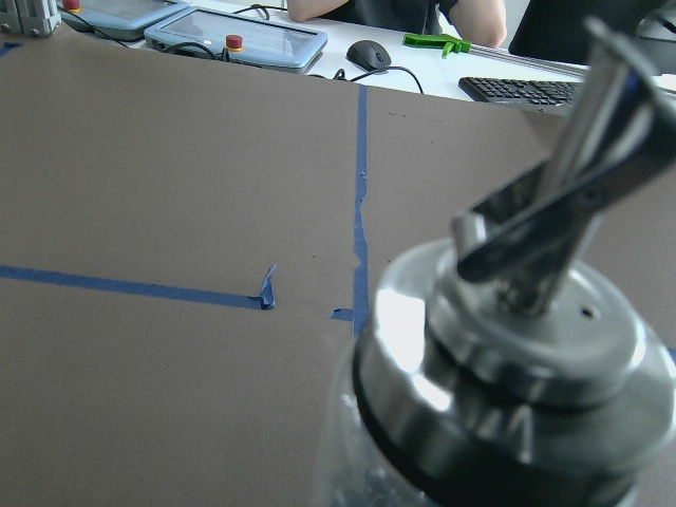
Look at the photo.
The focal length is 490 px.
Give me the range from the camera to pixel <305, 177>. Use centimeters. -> Around 43 centimeters.
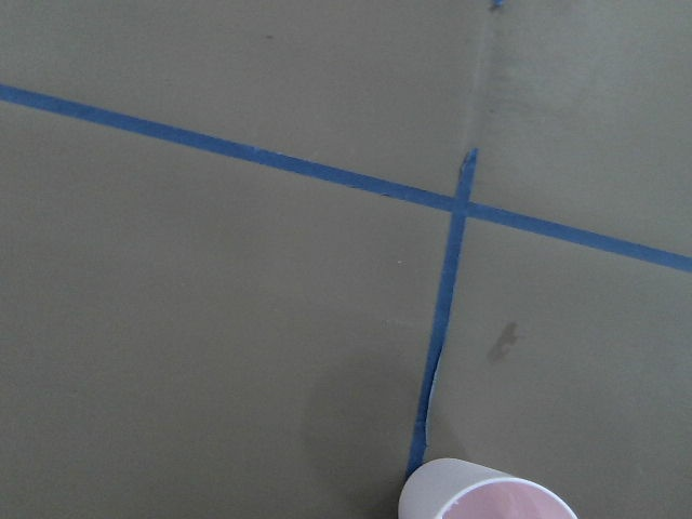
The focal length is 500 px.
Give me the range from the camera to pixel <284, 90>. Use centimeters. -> Around 32 centimeters.
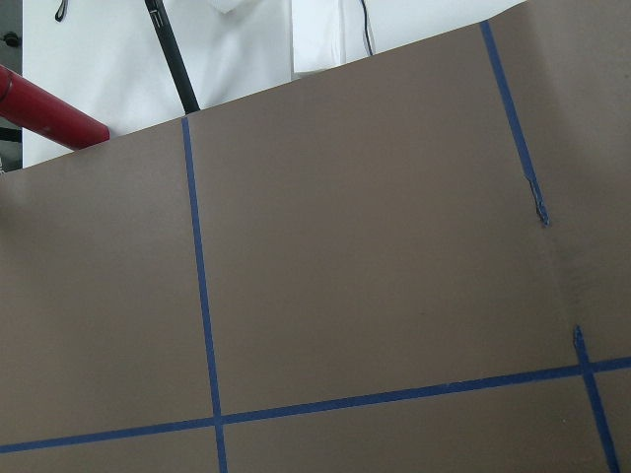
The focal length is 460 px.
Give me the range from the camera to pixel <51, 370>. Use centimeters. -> Around 62 centimeters.
